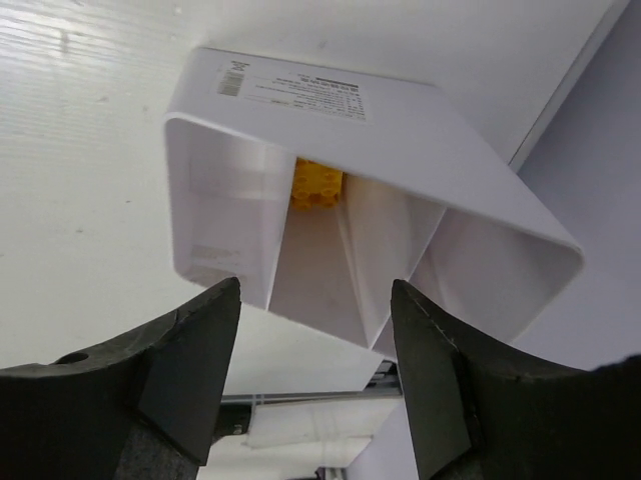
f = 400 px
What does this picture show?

It shows a gripper's two dark fingers facing a white compartmented holder that has a yellow toy-like block inside.

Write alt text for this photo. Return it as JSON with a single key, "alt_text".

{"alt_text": "Two dark gripper fingers in front of a white divided container with a yellow studded block in its middle compartment."}

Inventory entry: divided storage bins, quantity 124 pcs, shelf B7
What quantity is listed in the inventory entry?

The listed quantity is 124 pcs.

What's the range from the camera to the yellow brick at <316, 185>?

Roughly 232 mm.

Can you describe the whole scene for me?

A white container with three open compartments rests on a pale surface, with a printed label and barcode on its outer side. A yellow, studded block sits at the back of the middle compartment. Two dark gripper fingers reach in from the bottom of the view, and a pale wall or panel is at the right.

